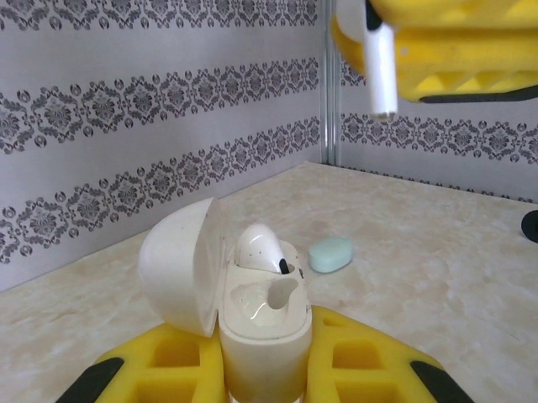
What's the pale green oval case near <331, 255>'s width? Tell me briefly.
6 centimetres wide.
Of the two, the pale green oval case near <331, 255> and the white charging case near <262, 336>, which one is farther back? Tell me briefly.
the pale green oval case
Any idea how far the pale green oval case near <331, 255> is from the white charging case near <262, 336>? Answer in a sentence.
It's about 35 centimetres.
